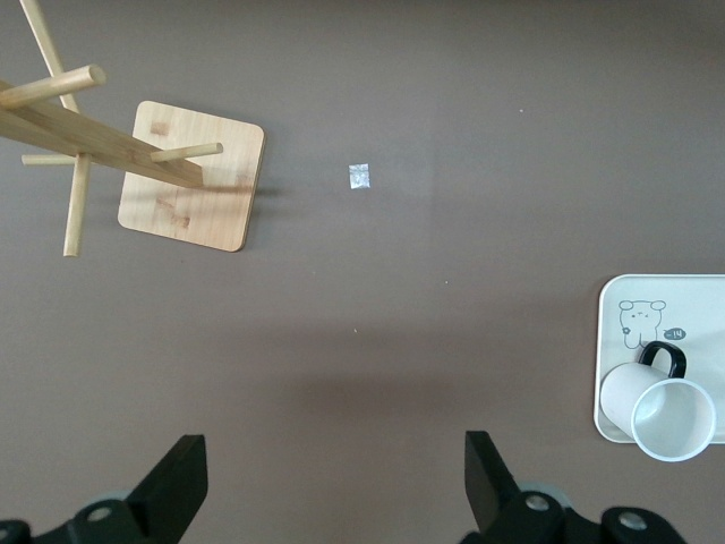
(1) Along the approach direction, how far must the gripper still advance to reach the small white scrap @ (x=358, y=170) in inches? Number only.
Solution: 16
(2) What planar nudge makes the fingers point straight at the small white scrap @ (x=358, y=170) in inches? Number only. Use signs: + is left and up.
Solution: +0, +6
